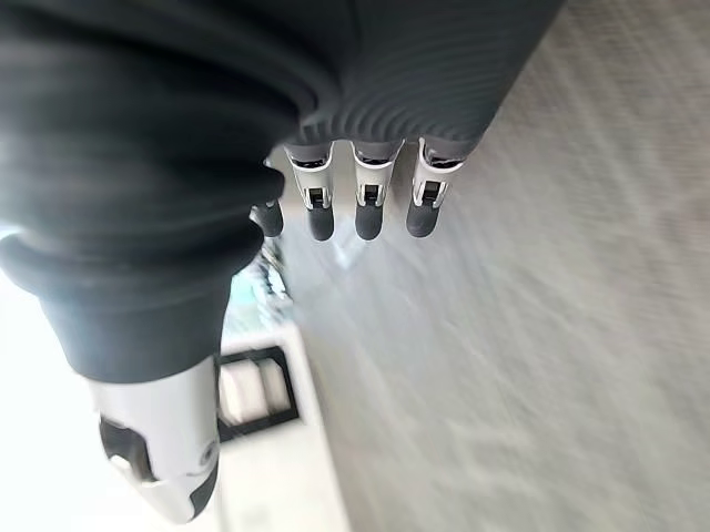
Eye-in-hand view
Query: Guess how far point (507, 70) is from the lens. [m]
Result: Approx. 0.076 meters.
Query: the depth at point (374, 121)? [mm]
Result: Approx. 83 millimeters.
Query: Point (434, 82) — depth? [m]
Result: Approx. 0.073 meters.
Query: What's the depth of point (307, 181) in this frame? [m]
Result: Approx. 0.189 meters.
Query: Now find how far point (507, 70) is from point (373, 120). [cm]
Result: Approx. 3.0 centimeters.
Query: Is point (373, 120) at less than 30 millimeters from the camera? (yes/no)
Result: No.
